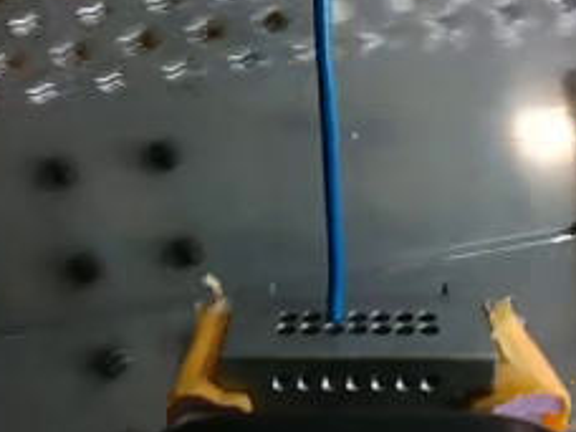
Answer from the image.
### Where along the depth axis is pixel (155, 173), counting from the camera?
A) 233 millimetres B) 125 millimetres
A

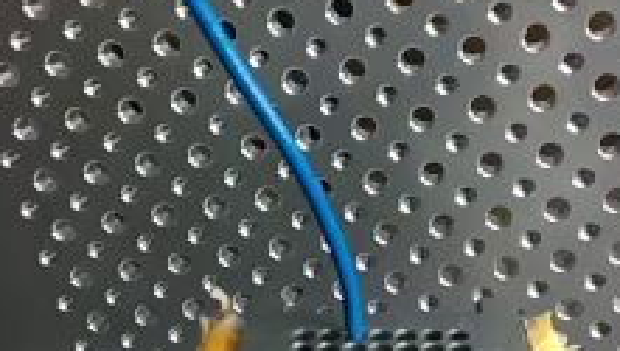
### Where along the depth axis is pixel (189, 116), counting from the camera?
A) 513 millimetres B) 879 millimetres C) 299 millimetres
C

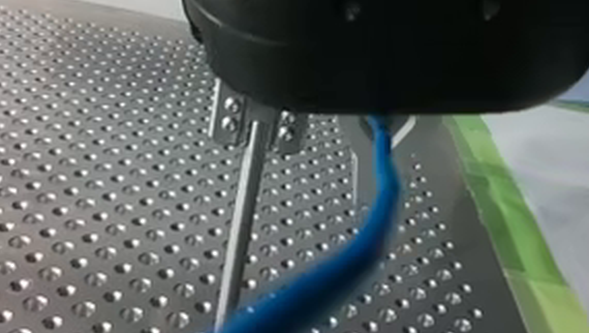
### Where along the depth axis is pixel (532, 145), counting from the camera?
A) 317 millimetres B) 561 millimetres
B

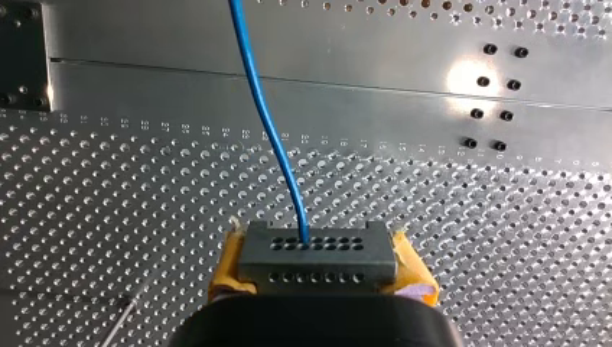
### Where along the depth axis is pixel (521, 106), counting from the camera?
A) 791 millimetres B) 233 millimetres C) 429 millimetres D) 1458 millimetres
C

